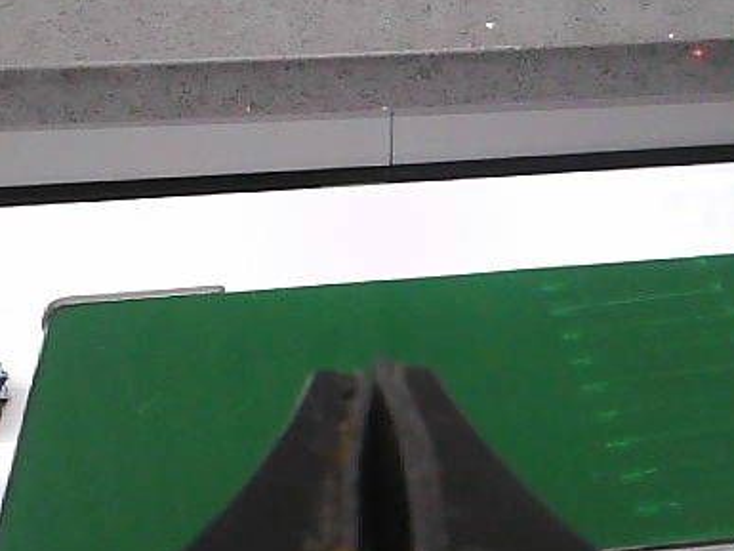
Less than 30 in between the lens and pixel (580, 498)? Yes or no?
Yes
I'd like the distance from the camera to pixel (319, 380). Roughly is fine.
About 4 in
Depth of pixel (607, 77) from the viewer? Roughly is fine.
About 23 in
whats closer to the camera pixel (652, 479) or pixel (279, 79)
Pixel (652, 479)
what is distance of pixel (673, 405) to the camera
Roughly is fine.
About 15 in
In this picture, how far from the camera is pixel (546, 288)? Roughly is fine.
About 17 in
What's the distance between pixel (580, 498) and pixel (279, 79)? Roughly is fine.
About 13 in
